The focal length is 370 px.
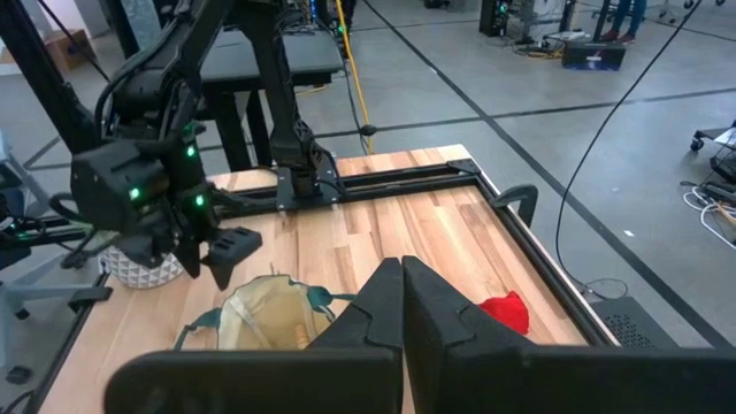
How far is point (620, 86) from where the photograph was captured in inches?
134.09

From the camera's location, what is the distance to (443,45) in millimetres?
4807

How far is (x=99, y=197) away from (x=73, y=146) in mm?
376

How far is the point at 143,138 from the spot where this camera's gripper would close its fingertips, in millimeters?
363

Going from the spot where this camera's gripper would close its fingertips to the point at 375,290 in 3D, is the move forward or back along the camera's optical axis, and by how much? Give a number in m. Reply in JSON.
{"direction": "back", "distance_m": 0.028}

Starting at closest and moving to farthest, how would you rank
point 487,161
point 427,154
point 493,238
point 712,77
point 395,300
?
point 395,300, point 493,238, point 427,154, point 487,161, point 712,77

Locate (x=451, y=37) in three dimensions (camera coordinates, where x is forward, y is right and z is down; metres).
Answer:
(5.095, 1.183, -2.368)

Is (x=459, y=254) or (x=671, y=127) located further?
(x=671, y=127)

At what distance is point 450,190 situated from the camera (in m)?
0.802

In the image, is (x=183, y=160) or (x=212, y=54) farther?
(x=212, y=54)

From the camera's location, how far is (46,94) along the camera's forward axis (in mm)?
568

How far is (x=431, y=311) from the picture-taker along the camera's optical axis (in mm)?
72

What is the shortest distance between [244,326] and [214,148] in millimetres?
2714

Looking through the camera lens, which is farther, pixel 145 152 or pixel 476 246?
pixel 476 246

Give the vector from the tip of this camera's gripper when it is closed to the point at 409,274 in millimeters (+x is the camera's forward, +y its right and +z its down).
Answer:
(-18, 0, -3)

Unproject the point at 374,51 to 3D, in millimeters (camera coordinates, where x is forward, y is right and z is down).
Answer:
(4790, 117, -2044)

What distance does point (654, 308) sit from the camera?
60.04 inches

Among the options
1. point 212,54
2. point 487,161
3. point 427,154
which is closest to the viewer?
point 427,154

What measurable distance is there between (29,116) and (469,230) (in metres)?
4.536

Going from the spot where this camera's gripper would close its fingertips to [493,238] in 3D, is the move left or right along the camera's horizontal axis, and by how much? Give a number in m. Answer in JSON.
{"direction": "right", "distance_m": 0.223}

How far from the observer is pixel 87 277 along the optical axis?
1732 mm

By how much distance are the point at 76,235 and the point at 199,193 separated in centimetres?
48.9

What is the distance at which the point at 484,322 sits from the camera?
0.067 m

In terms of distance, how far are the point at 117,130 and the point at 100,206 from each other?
83mm

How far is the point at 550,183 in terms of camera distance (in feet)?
7.500

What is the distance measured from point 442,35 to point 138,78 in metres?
5.536

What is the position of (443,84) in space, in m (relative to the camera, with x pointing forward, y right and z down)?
(3.697, 0.776, -1.245)
